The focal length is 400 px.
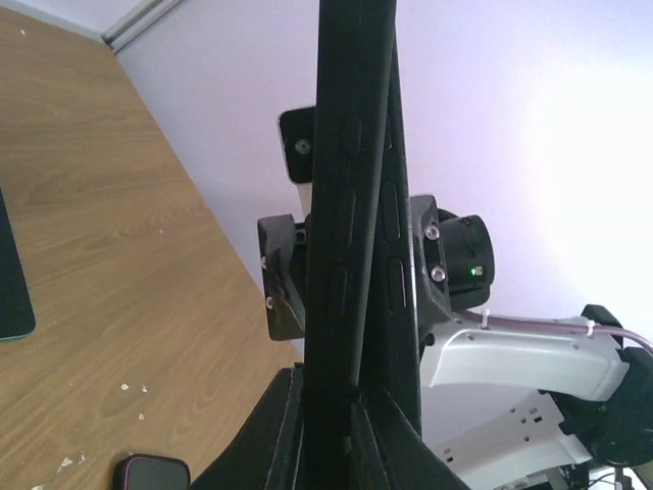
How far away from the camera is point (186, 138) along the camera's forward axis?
0.72 meters

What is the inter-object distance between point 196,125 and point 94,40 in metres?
0.19

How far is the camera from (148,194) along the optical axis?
1.784 ft

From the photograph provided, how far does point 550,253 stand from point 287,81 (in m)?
0.53

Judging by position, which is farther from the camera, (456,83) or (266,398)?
(456,83)

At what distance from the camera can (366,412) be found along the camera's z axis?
6.8 centimetres

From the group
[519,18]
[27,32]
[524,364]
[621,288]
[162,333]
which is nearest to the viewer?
[524,364]

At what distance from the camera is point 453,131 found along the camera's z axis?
652 millimetres

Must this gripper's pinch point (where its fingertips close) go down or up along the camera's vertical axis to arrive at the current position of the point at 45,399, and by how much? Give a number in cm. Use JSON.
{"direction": "down", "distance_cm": 7.9}

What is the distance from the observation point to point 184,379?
439 mm

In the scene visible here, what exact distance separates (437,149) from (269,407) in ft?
2.14

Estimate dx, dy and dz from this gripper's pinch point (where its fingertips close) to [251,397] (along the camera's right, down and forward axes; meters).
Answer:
(-0.099, 0.164, 0.438)

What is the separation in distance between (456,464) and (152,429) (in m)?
0.33

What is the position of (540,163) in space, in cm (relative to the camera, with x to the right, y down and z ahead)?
(34.8, -13.8, 64.3)

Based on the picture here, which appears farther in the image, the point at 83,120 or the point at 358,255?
the point at 83,120

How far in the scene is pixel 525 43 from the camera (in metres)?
0.60

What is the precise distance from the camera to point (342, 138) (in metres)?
0.07

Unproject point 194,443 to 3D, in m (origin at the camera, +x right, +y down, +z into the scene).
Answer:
(-0.134, 0.199, 0.408)

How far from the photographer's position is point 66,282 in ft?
1.19

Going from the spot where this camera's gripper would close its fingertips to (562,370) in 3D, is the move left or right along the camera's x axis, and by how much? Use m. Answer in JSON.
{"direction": "right", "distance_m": 0.204}

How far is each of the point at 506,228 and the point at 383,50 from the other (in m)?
0.68

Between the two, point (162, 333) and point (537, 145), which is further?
point (537, 145)

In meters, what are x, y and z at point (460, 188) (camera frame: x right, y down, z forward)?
(0.229, -0.103, 0.673)

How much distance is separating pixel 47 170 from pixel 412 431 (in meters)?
0.47

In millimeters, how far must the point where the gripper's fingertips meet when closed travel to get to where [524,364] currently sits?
304

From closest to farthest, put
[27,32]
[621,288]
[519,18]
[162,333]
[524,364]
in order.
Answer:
[524,364]
[162,333]
[27,32]
[519,18]
[621,288]

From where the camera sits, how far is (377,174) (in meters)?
0.07
